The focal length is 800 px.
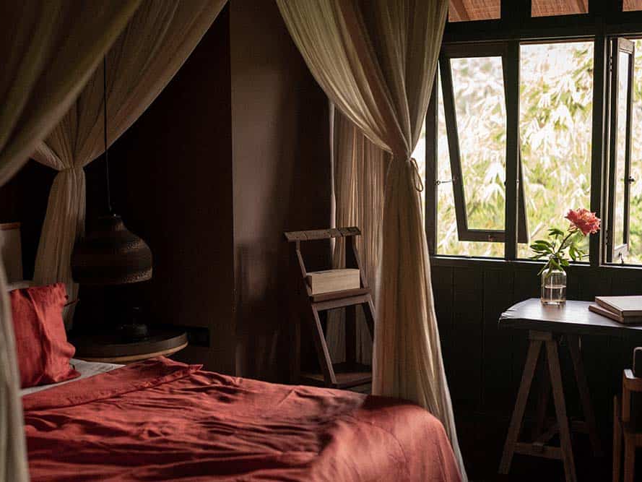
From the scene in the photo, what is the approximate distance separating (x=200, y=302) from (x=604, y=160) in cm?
222

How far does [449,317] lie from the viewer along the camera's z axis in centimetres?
457

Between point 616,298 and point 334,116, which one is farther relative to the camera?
point 334,116

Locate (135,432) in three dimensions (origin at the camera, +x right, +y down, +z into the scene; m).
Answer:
(-0.62, 0.64, 2.66)

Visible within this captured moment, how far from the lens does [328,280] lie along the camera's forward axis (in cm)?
415

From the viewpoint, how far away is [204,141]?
4058mm

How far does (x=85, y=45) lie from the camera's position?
1904 millimetres

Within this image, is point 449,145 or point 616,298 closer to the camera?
point 616,298

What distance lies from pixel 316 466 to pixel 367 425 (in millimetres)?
417

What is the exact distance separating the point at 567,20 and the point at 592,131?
0.59 meters

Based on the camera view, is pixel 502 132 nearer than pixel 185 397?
No

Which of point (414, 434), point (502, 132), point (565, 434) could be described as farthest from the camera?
point (502, 132)

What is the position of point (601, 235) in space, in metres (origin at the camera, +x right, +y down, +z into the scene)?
(1.47, -0.03, 4.20)

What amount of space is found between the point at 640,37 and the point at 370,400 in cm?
244

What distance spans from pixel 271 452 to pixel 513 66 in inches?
108

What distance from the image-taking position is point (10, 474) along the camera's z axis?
166 cm

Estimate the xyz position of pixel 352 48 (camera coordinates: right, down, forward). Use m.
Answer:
(0.12, -0.77, 3.22)

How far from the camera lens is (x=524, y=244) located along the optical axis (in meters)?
4.45

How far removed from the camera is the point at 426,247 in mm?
3148

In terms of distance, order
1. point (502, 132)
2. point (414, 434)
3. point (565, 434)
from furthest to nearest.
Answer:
point (502, 132), point (565, 434), point (414, 434)

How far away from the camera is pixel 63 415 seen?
9.21 ft

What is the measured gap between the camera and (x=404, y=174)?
315 cm

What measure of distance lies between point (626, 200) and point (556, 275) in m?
0.66
